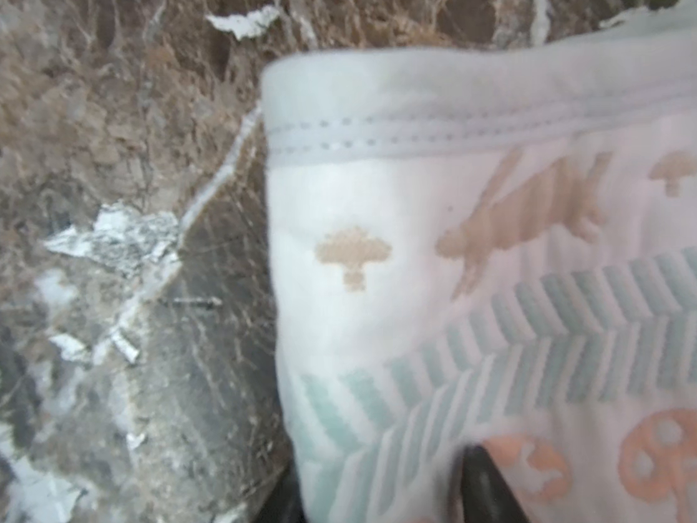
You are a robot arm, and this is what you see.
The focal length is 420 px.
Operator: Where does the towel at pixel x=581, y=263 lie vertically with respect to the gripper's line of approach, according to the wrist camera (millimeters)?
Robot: 41 up
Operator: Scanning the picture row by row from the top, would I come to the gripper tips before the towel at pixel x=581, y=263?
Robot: no
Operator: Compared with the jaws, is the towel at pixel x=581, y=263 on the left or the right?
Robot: right
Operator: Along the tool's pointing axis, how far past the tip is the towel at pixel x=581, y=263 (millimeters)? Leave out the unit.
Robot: 16
